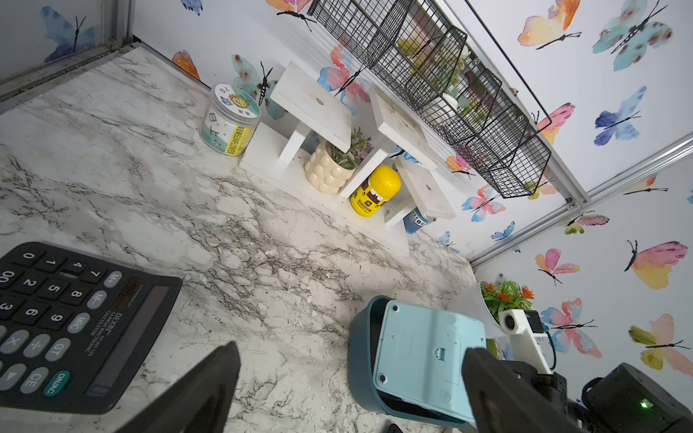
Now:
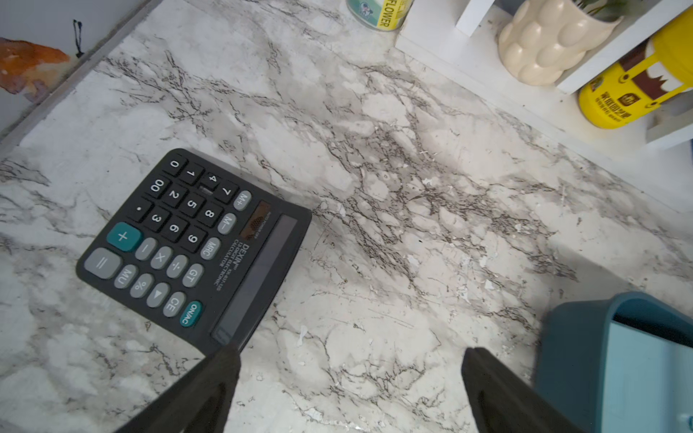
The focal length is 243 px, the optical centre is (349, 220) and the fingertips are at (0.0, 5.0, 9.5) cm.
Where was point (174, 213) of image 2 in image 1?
[30, 299]
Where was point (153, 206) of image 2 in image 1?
[1, 296]
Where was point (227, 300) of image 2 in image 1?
[101, 360]
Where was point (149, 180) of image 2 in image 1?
out of view
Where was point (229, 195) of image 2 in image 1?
[98, 276]
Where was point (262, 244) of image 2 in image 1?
[135, 311]
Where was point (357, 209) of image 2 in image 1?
[217, 276]
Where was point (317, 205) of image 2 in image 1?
[182, 277]
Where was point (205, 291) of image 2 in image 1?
[74, 359]
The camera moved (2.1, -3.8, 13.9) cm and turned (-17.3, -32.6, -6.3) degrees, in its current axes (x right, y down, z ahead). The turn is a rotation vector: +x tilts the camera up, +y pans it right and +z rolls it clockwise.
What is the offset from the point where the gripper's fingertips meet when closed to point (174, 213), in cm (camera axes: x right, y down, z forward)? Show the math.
Same point in image 1: (30, 299)
Lens distortion: small
Without the rotation = (30, 299) rotated by (17.3, 32.6, 6.3) degrees = (262, 191)
Parallax in x = 262 - 174 = 88 px
Pixels from centre = 262 - 349 = -87 px
Depth = (focal length * move right - pixels from centre * move ahead) / parallax = (243 * 2.1 - (-87) * 13.9) / 88 = (510.3 - (-1209.3)) / 88 = 1719.6 / 88 = 19.5 cm
Right of the camera = (x - centre x) * depth / focal length = (174 - 349) * 19.5 / 243 = -14.0 cm
Down from the camera = (y - centre y) * depth / focal length = (213 - 220) * 19.5 / 243 = -0.6 cm
From the fingertips = (right, down, depth) - fingertips = (-14.0, -0.6, 19.5) - (0.0, 5.0, 9.5) = (-14.0, -5.6, 10.0) cm
Would the fingertips close on that exact spot? no
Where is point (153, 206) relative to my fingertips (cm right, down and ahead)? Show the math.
Same point in image 1: (1, 296)
Lens distortion: small
Without the rotation = (1, 296) rotated by (17.3, 32.6, 6.3) degrees = (251, 187)
Parallax in x = 251 - 153 = 98 px
Pixels from centre = 251 - 349 = -98 px
Depth = (focal length * move right - pixels from centre * move ahead) / parallax = (243 * 2.1 - (-98) * 13.9) / 98 = (510.3 - (-1362.2)) / 98 = 1872.5 / 98 = 19.1 cm
Right of the camera = (x - centre x) * depth / focal length = (153 - 349) * 19.1 / 243 = -15.4 cm
Down from the camera = (y - centre y) * depth / focal length = (206 - 220) * 19.1 / 243 = -1.1 cm
From the fingertips = (right, down, depth) - fingertips = (-15.4, -1.1, 19.1) - (0.0, 5.0, 9.5) = (-15.4, -6.1, 9.6) cm
Would the fingertips close on that exact spot? no
